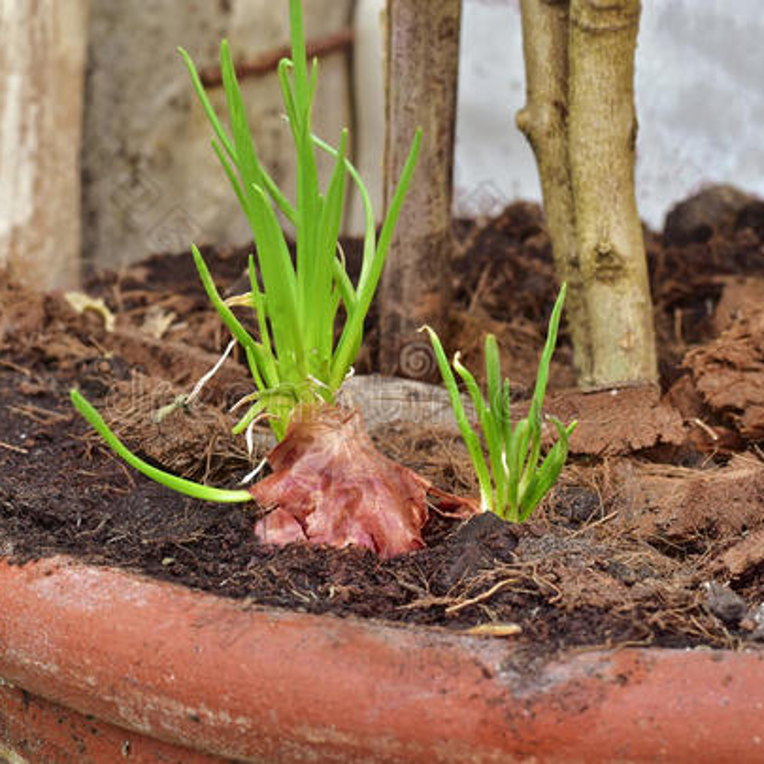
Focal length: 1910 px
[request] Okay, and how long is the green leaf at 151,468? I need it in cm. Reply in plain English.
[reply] That's around 6.0 cm.
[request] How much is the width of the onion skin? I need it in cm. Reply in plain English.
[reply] Just about 5.1 cm.
